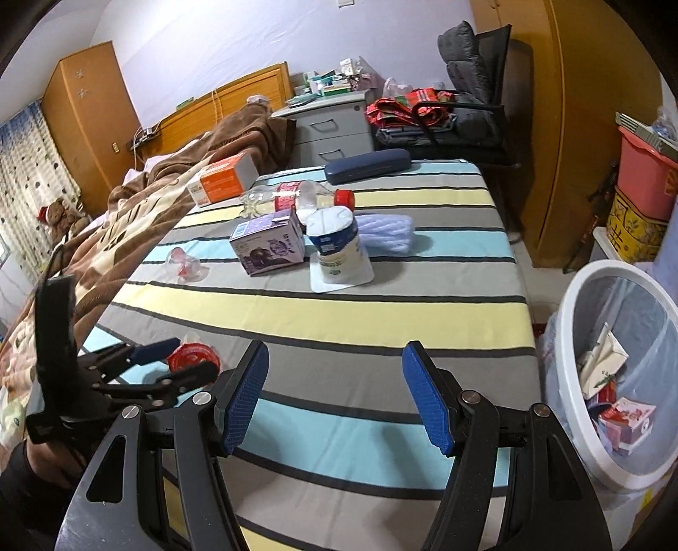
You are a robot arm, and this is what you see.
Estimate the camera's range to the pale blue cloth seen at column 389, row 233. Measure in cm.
25.3 cm

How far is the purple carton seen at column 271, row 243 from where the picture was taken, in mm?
264 mm

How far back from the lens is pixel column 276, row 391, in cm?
18.5 cm

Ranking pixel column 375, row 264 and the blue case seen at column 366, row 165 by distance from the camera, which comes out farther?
The blue case seen at column 366, row 165

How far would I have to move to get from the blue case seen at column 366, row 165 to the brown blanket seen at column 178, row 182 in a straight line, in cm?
76.6 cm

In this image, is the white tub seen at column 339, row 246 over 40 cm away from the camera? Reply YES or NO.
NO

